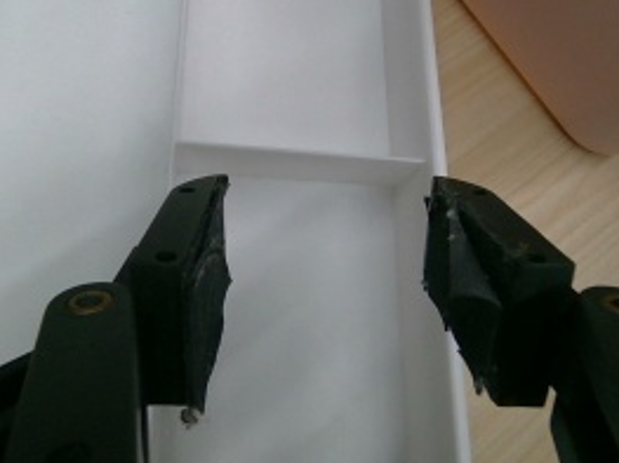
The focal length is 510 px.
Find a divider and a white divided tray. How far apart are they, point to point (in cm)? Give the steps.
Divider: pixel (198, 156), depth ~ 15.3 cm
White divided tray: pixel (116, 52), depth ~ 17.2 cm
Offset in the image plane ~ 4.8 cm
Depth offset = 17.2 - 15.3 = 1.9 cm
Distance = sqrt(offset in the image plane**2 + depth offset**2) = sqrt(4.8**2 + 1.9**2) = 5.2 cm
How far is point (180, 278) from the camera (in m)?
0.074
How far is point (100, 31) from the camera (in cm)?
17.3
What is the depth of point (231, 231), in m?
0.163
